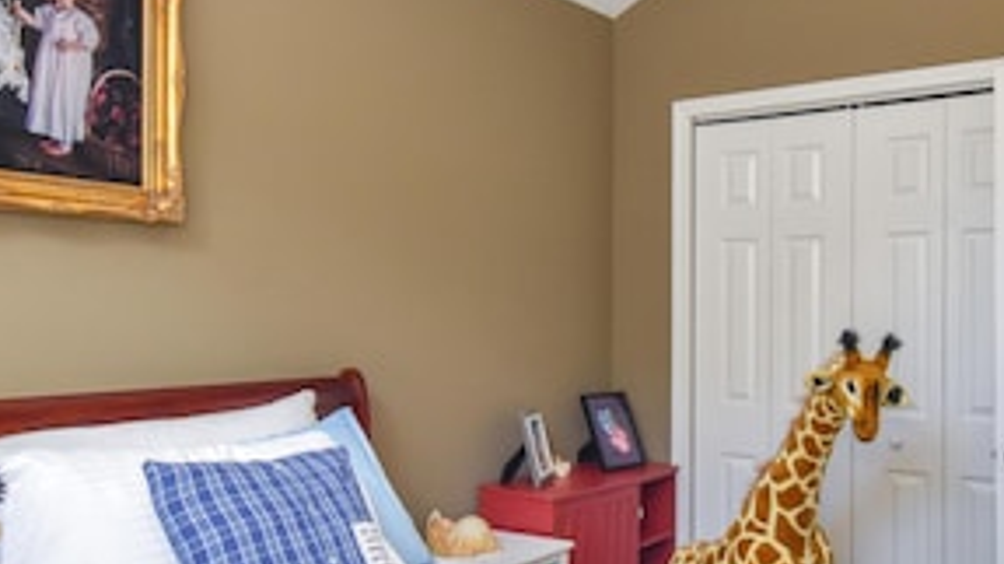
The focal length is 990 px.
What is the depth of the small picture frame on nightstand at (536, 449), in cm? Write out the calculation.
Edges: (527, 412), (546, 483)
Physical span ≈ 23.8 cm
Span in the image = √((546 − 527)² + (483 − 412)²) = 73 px
Distance = focal length × physical span / span in the image = 990 × 23.8 / 73 = 322.8 cm
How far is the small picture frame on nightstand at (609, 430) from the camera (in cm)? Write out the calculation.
Edges: (613, 390), (613, 471)
Physical span ≈ 29.0 cm
Span in the image = 471 − 390 = 81 px
Distance = focal length × physical span / span in the image = 990 × 29.0 / 81 = 354.4 cm
